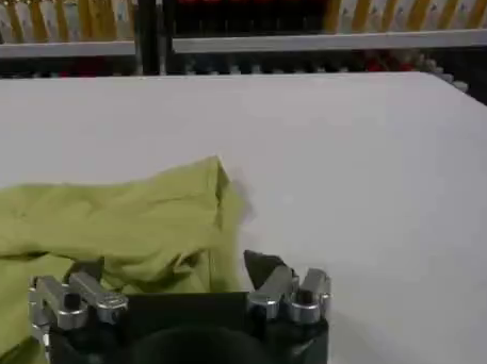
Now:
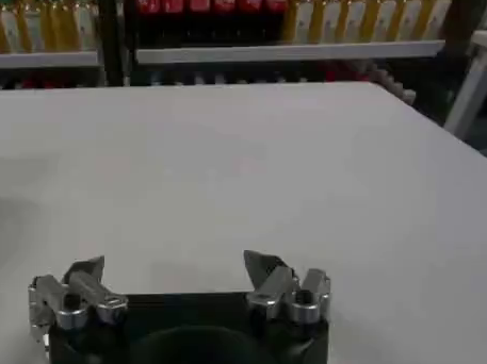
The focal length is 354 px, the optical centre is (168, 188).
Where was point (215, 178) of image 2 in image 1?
[264, 168]
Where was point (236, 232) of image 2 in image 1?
[289, 223]
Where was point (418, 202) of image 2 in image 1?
[485, 199]
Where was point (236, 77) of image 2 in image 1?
[273, 66]
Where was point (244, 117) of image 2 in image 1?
[290, 107]
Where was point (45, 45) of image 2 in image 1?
[82, 34]
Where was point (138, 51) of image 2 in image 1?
[174, 40]
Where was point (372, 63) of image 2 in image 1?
[419, 52]
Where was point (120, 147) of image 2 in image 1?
[166, 135]
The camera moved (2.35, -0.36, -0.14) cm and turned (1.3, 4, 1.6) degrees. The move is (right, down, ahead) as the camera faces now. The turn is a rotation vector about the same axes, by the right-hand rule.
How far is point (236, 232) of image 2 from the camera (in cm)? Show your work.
Same point in image 1: (289, 223)
Lens distortion: small
With the camera's turn undone = (289, 223) rotated by (-1.3, -4, -1.6) degrees = (263, 227)
Parallax in x = 263 - 236 = 27 px
Pixels from centre = 263 - 168 = 95 px
Depth = (focal length * move right - pixels from centre * move ahead) / parallax = (354 * 2.35 - 95 * (-0.14)) / 27 = (831.9 - (-13.3)) / 27 = 845.2 / 27 = 31.3 cm
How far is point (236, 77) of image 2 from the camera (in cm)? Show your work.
Same point in image 1: (273, 66)
Lens distortion: small
With the camera's turn undone = (273, 66) rotated by (-1.3, -4, -1.6) degrees = (243, 75)
Parallax in x = 243 - 236 = 7 px, too small to triangulate
Depth by eye ~ 121.2 cm
